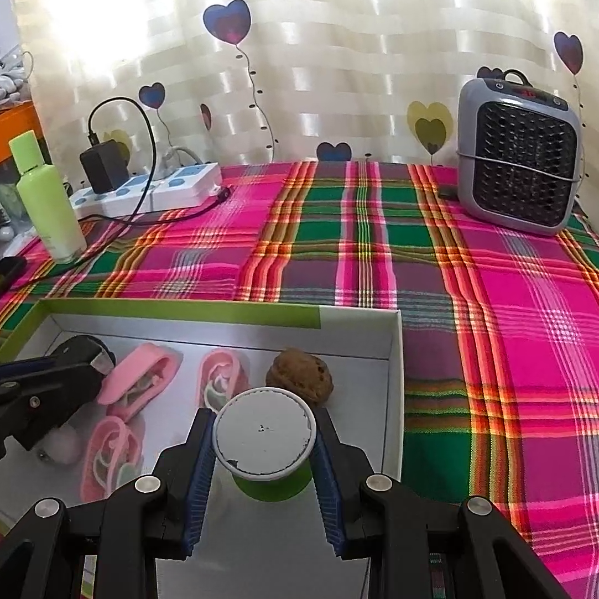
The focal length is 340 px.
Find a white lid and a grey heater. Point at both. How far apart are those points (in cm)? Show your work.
White lid: pixel (265, 430), depth ~ 10.6 cm
Grey heater: pixel (517, 133), depth ~ 17.3 cm
Offset across the image ~ 27.5 cm
Depth offset = 17.3 - 10.6 = 6.7 cm
Straight-line distance = sqrt(offset across the image**2 + depth offset**2) = sqrt(27.5**2 + 6.7**2) = 28.3 cm
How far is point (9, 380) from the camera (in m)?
0.116
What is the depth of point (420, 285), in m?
0.204
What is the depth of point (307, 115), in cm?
37.2
